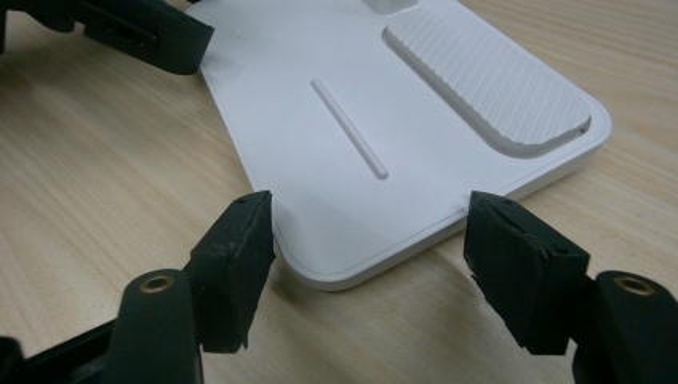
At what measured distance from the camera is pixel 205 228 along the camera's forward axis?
0.121 meters

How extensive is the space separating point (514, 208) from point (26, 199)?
16.6 cm

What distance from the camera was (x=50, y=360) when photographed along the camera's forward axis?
5.5cm

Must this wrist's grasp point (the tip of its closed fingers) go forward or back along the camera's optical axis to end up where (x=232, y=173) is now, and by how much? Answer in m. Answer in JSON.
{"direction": "forward", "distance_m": 0.021}

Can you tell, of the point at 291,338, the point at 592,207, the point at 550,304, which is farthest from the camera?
the point at 592,207

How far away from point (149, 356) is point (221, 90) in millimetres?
119

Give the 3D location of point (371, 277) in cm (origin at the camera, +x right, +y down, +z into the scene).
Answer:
(1.0, 2.7, 10.9)

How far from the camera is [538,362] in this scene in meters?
0.094

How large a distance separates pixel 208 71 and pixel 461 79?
10.6cm

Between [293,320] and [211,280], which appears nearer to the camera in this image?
[211,280]

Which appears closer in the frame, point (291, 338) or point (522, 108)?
point (291, 338)

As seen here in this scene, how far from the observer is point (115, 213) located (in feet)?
0.411

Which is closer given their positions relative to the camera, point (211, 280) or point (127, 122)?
point (211, 280)

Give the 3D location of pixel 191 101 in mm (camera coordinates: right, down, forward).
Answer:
(-67, -41, 158)

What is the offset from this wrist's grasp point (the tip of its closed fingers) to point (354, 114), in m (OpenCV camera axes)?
(-0.003, -0.033, 0.006)

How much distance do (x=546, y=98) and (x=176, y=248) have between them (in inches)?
5.60

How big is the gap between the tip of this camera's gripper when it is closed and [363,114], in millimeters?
33

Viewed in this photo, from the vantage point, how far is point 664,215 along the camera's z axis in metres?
0.117

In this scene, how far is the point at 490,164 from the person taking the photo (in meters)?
0.101

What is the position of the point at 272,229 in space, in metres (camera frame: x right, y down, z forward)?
(-0.018, 0.010, 0.094)

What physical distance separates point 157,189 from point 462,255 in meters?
0.112

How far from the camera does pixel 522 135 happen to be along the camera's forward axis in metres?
0.119

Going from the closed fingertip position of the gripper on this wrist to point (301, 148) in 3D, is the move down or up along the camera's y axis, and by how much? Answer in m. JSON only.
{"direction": "up", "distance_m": 0.020}

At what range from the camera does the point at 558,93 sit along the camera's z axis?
0.422 ft

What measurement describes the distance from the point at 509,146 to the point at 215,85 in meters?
0.118

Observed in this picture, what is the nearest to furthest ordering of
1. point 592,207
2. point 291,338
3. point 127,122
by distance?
point 291,338 < point 592,207 < point 127,122

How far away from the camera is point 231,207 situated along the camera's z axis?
3.23 inches
